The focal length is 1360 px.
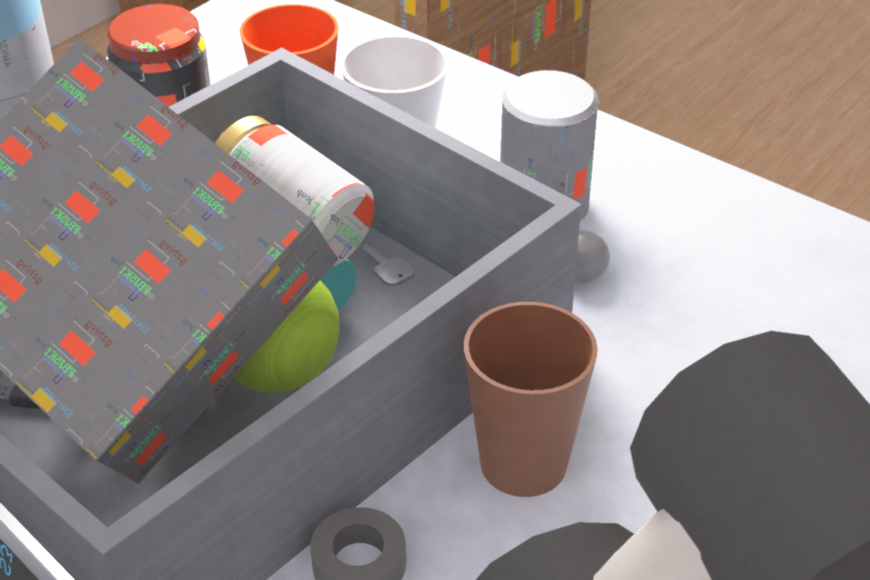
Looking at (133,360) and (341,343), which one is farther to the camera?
(341,343)

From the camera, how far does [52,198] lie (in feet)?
2.693

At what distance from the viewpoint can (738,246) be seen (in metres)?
1.079

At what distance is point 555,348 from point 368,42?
40.2cm

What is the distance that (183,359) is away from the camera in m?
0.767

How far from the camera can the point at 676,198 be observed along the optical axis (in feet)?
3.691

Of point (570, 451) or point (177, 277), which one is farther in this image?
point (570, 451)

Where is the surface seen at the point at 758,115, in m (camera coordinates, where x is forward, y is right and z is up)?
(2.818, 0.668, 0.361)

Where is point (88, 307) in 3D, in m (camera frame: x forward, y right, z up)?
(0.790, -0.201, -0.010)

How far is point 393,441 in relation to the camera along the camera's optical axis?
2.883 ft

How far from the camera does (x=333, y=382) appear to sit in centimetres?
79.7

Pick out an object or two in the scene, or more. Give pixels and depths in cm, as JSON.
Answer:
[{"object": "key", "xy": [390, 268], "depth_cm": 105.0}]

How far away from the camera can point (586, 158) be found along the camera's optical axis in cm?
105.6

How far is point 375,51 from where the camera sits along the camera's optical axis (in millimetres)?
1170

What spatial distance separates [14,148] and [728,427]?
517mm

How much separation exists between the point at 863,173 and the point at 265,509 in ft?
6.948

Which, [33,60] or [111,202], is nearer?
[111,202]

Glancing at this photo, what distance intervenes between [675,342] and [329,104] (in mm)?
319
